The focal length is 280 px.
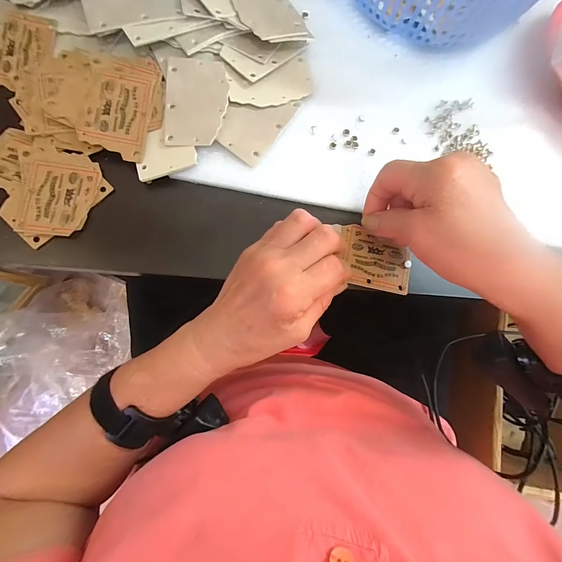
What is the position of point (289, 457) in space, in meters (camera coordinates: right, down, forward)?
(0.006, 0.118, 0.190)

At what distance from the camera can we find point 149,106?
255mm

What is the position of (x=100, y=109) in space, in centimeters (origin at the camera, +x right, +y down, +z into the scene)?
(-15.7, -14.9, 24.6)

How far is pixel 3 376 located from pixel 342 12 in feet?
3.756

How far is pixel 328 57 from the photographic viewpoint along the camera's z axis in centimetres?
29.1

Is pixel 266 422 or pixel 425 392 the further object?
pixel 425 392

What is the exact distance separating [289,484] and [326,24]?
0.415 metres

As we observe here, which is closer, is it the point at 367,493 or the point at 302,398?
the point at 367,493

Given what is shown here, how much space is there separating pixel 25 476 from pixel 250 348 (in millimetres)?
207

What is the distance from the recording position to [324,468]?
0.607 feet

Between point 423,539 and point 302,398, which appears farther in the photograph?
point 302,398

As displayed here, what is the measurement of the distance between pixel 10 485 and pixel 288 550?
0.226 metres

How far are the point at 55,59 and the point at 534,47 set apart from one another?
1.615 feet

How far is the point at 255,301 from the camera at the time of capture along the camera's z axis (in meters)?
0.194

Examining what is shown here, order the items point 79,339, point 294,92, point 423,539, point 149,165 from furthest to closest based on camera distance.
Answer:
point 79,339 > point 294,92 > point 149,165 > point 423,539

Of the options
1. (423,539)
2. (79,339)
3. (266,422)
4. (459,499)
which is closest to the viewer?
(423,539)

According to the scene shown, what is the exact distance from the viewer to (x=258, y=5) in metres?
0.266

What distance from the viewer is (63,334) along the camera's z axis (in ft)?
2.469

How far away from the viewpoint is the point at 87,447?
0.741 ft

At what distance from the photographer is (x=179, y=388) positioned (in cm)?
21.8

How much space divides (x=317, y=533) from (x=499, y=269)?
18.5 cm

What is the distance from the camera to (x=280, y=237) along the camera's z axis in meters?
0.210

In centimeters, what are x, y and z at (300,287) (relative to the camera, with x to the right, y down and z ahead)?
(1.3, 0.4, 19.1)
